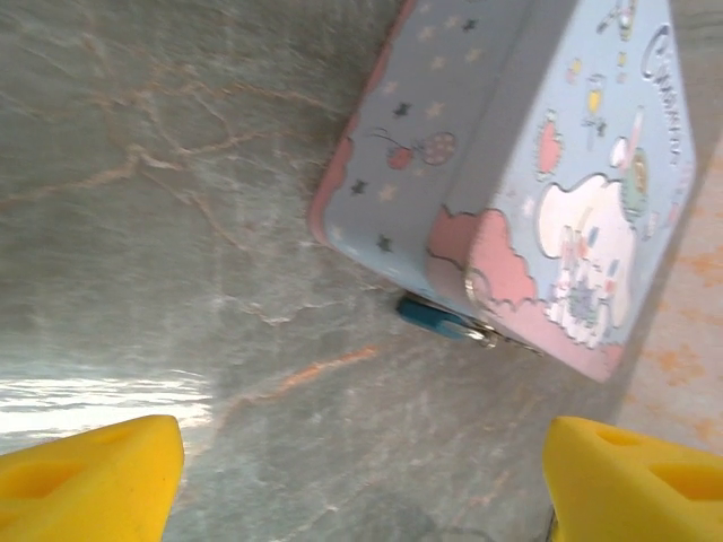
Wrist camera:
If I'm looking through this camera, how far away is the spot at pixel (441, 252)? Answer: It's roughly 12.1 centimeters from the lens.
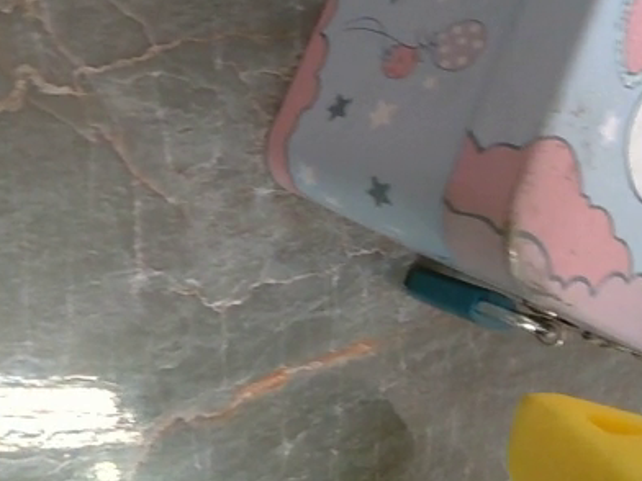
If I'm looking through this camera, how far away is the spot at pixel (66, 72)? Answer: It's roughly 12.7 centimeters from the lens.
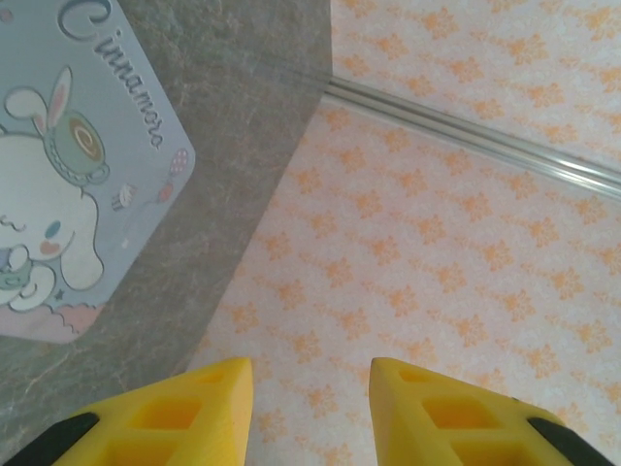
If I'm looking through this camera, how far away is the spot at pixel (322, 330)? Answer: It's roughly 67.3 centimeters from the lens.
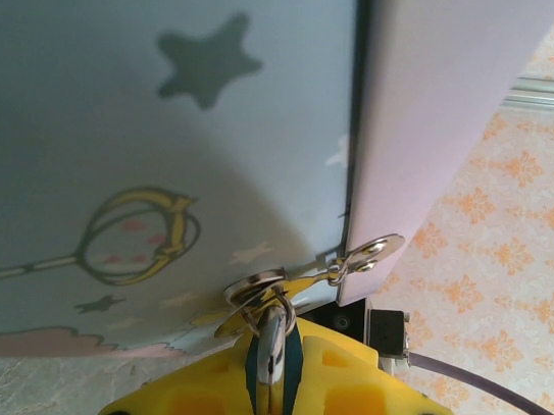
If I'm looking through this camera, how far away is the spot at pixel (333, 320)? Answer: It's roughly 20.0 centimeters from the lens.
